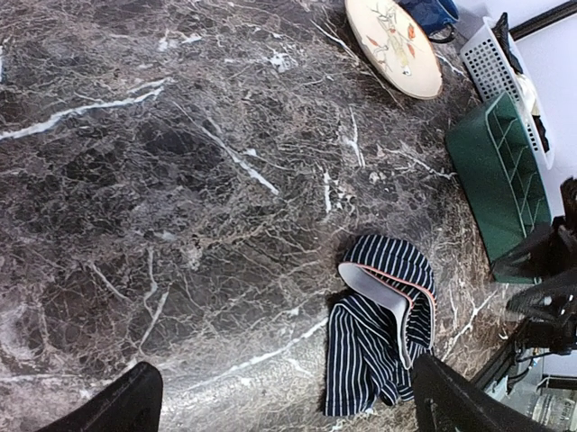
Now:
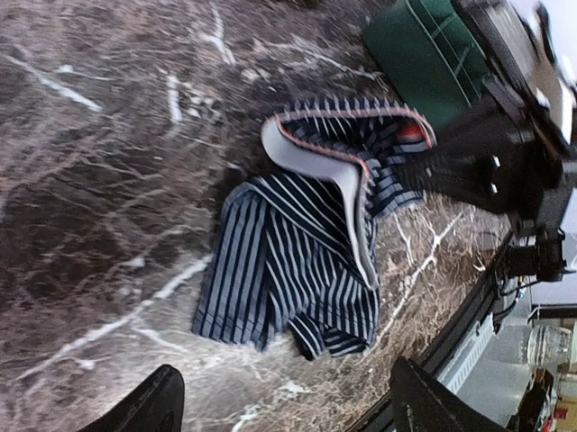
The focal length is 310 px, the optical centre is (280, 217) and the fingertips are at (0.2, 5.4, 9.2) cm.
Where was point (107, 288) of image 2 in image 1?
[271, 328]
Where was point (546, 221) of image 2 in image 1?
[567, 310]
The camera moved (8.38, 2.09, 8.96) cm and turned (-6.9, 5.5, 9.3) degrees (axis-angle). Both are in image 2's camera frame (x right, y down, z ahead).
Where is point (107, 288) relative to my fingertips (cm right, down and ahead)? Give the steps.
Match in image 1: (271, 328)
Lens distortion: too large to triangulate
Depth ~ 16.0 cm
Right of the camera ~ -10.2 cm
Down from the camera ~ 4.2 cm
From the fingertips = (right, down, depth) - fingertips = (-10.2, 4.2, 16.0) - (0.2, 5.4, 9.2) = (-10.4, -1.2, 6.8) cm
If I closed now, would that point be between the fingertips? no
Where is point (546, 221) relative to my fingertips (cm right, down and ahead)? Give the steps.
Match in image 1: (567, 310)
Lens distortion: too large to triangulate
Depth ~ 14.0 cm
Right of the camera ~ 16.2 cm
Down from the camera ~ 0.3 cm
From the fingertips = (right, down, depth) - fingertips = (16.2, 0.3, 14.0) - (0.2, 5.4, 9.2) = (16.0, -5.1, 4.8) cm
If I closed now, would that point be between the fingertips? no
